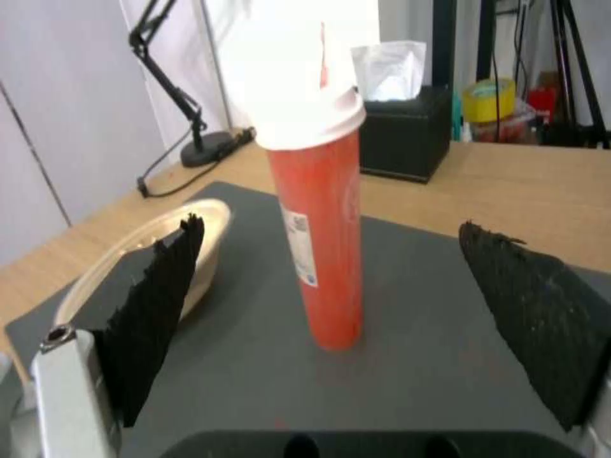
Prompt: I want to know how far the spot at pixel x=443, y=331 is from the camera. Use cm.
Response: 30.5 centimetres.

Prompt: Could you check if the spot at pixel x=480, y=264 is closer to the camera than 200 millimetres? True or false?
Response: True.

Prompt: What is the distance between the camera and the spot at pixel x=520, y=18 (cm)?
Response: 133.8 centimetres.

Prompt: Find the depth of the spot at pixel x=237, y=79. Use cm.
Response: 92.7 centimetres.

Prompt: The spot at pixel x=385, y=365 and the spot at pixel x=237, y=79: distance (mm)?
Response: 818 millimetres.

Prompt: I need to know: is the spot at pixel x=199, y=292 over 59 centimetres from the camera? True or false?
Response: False.

